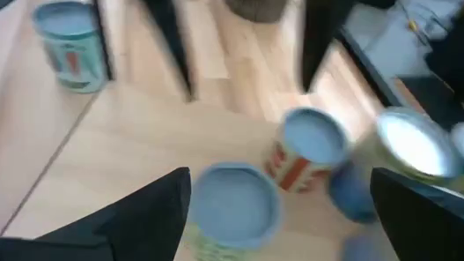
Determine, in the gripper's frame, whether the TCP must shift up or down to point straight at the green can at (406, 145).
down
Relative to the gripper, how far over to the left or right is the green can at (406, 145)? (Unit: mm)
106 mm to the right
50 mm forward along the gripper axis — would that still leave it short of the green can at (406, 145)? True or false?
true
